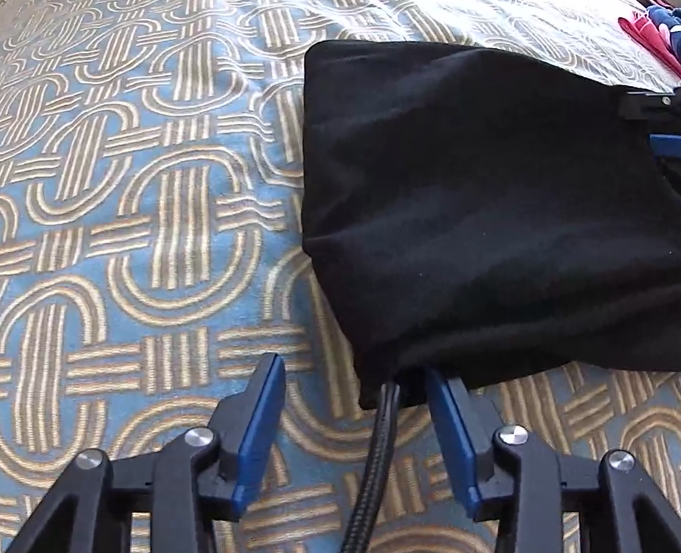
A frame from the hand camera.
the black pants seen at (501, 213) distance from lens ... 5.3 inches
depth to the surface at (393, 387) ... 4.1 inches
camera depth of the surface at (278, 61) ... 8.3 inches
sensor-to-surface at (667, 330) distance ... 4.9 inches
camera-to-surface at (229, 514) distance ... 2.6 inches
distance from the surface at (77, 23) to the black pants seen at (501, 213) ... 14.8 inches
